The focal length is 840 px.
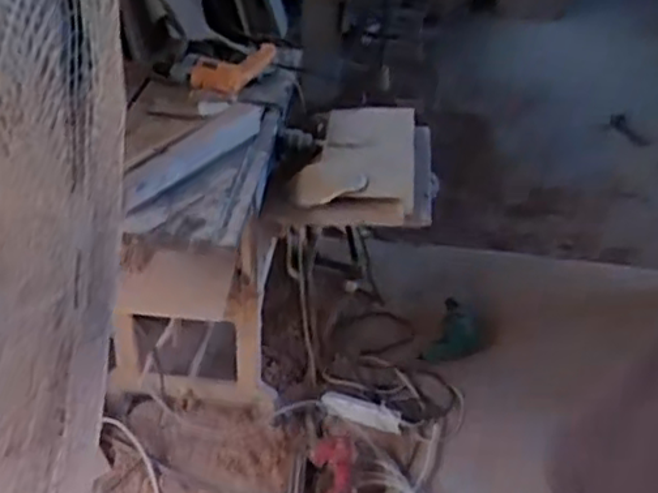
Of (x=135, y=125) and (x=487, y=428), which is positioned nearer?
(x=135, y=125)

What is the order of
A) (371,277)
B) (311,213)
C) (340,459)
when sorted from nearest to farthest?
1. (311,213)
2. (340,459)
3. (371,277)

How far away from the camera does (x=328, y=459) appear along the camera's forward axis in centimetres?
179.7

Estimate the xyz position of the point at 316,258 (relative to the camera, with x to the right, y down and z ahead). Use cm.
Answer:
(-3.3, 3.3, 221.4)

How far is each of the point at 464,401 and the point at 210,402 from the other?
593 millimetres

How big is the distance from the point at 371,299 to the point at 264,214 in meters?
0.757

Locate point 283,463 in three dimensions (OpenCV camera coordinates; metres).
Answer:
(-0.101, 0.489, 1.894)

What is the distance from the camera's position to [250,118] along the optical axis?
162.2cm

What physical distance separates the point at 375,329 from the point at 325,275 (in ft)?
0.663

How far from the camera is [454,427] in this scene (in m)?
1.971

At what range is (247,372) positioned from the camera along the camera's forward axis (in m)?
1.901

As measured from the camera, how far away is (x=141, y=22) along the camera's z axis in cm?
224.5

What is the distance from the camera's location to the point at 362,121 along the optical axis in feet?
5.422

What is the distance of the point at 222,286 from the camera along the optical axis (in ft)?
5.376

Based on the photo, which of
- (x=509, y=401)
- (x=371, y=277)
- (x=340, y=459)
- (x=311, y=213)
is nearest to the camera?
(x=311, y=213)

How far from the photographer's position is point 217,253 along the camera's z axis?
60.30 inches

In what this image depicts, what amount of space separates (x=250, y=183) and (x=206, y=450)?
27.79 inches

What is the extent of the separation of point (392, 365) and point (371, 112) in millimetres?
702

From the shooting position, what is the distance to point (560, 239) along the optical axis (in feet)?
8.569

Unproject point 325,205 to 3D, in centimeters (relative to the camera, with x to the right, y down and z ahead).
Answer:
(-0.6, -7.6, 155.2)

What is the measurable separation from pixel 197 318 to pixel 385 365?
584 mm

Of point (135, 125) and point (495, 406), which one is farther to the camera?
point (495, 406)
